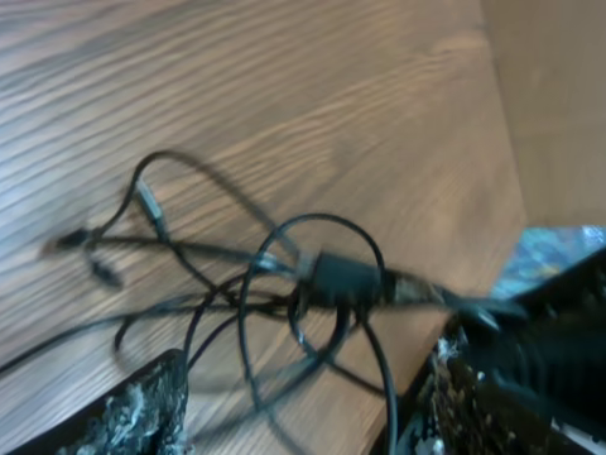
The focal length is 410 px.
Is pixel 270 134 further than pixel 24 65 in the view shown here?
Yes

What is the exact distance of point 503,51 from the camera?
2.496ft

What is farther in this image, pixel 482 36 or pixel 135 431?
pixel 482 36

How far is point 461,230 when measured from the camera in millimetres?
644

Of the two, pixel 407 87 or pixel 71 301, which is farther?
pixel 407 87

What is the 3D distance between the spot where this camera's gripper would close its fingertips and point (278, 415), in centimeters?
30.6

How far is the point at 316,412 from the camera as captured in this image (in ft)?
1.322

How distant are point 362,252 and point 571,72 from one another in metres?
0.571

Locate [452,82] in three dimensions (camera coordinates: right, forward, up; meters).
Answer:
(0.239, 0.643, 0.230)

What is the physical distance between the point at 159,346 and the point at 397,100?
0.405 meters

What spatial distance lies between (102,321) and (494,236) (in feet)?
2.220

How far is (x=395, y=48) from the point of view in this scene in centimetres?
52.8

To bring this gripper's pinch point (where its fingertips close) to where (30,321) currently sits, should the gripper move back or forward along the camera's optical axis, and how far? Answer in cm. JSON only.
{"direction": "forward", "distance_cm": 14.6}

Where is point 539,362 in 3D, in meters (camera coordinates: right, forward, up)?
(0.074, 0.124, -0.042)

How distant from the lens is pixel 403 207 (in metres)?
0.528

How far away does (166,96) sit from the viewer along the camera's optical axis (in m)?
0.304

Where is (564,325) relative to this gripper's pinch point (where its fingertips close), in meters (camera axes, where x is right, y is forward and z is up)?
(0.076, 0.023, 0.005)

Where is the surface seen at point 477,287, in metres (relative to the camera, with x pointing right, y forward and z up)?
(0.297, 0.684, -0.102)

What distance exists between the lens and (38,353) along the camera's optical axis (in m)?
0.244

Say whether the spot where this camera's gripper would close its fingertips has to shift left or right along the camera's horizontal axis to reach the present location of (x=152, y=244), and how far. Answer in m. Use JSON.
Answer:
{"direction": "left", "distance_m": 0.109}

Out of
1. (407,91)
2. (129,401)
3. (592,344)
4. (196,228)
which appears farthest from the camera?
(407,91)

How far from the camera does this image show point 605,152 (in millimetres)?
738

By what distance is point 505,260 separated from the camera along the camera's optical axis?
2.558ft

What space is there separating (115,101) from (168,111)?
0.124 feet

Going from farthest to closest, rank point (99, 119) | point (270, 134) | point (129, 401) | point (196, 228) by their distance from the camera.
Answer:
point (270, 134)
point (196, 228)
point (99, 119)
point (129, 401)

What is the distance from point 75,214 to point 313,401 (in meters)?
0.274

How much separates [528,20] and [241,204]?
0.683m
